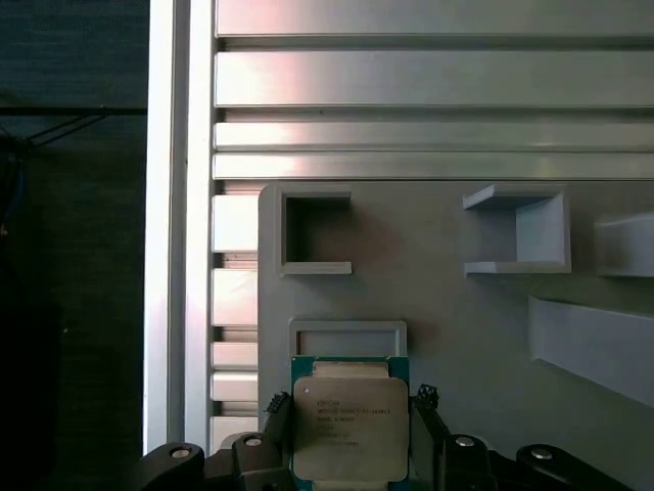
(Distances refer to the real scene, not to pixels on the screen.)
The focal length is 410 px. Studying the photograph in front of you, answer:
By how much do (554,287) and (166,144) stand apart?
0.725ft

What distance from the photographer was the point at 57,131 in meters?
0.987

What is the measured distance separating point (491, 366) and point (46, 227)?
122.2cm

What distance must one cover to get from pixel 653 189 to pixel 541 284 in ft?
0.259

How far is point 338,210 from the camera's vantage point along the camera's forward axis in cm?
21.2

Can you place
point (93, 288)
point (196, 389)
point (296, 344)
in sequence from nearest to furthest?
point (296, 344) → point (196, 389) → point (93, 288)

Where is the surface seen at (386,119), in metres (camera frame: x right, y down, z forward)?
(0.033, -0.072, 0.221)

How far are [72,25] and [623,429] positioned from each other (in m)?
1.434

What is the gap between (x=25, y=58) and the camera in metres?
1.112

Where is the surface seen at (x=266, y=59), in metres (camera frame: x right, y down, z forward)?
(-0.033, -0.106, 0.223)

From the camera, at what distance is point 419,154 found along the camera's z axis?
21.9 centimetres

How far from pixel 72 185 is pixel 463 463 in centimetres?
124.4

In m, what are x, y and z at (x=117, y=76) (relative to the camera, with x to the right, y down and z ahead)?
(-0.570, -0.477, 1.095)

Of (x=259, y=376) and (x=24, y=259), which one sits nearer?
(x=259, y=376)

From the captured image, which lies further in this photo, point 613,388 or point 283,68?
point 283,68

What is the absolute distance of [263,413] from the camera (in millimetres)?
210

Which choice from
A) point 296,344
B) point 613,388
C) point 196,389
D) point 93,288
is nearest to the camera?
point 613,388

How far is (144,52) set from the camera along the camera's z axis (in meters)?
1.092

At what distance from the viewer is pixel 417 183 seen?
21.3 centimetres

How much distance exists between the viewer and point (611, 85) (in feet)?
0.714

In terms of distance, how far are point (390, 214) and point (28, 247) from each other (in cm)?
121.2

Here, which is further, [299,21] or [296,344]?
[299,21]

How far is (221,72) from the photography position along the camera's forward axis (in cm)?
22.3
